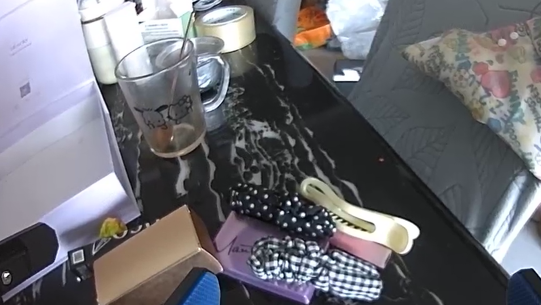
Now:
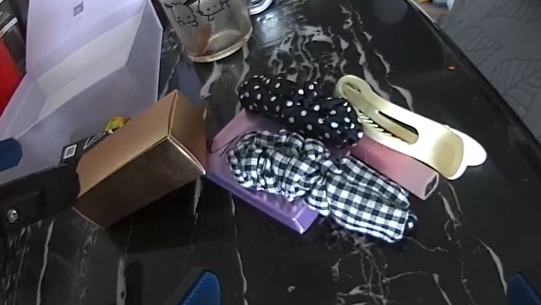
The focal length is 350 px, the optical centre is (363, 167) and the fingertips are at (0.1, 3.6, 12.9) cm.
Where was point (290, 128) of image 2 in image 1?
[285, 231]
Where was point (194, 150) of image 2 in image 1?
[212, 254]
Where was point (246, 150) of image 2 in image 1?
[266, 255]
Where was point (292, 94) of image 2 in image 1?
[281, 204]
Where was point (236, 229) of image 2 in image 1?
out of view
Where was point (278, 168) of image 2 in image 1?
[294, 266]
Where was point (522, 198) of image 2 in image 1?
[448, 257]
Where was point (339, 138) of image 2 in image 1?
[323, 235]
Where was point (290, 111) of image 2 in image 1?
[282, 218]
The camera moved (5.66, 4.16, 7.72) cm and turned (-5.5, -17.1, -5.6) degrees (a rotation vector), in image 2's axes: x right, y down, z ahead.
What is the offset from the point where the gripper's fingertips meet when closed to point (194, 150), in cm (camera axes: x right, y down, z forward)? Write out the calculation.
In image 1: (212, 254)
Lens distortion: significant, but it mostly cancels in the depth
With the camera's turn undone = (212, 254) rotated by (5.5, 17.1, 5.6) degrees = (321, 205)
Shift in x = 321 - 194 = 127 px
Pixels from centre = 321 - 363 = -42 px
Depth = (focal length * move right - pixels from centre * move ahead) / shift = (350 * 5.66 - (-42) * 7.72) / 127 = (1981 - (-324.24)) / 127 = 2305.24 / 127 = 18.2 cm
Right of the camera ≈ -9.6 cm
Down from the camera ≈ -1.0 cm
From the fingertips = (right, down, depth) - fingertips = (-9.6, -1.0, 18.2) - (0.1, 3.6, 12.9) = (-9.7, -4.6, 5.3) cm
If I closed now, would that point be between the fingertips? no
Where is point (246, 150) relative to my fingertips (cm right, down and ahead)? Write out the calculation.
In image 1: (266, 255)
Lens distortion: small
With the camera's turn undone = (266, 255) rotated by (5.5, 17.1, 5.6) degrees = (367, 213)
Shift in x = 367 - 246 = 121 px
Pixels from centre = 367 - 363 = 4 px
Depth = (focal length * move right - pixels from centre * move ahead) / shift = (350 * 5.66 - 4 * 7.72) / 121 = (1981 - 30.88) / 121 = 1950.12 / 121 = 16.1 cm
Right of the camera ≈ -5.6 cm
Down from the camera ≈ -0.8 cm
From the fingertips = (right, down, depth) - fingertips = (-5.6, -0.8, 16.1) - (0.1, 3.6, 12.9) = (-5.7, -4.4, 3.2) cm
If I closed now, would that point be between the fingertips? no
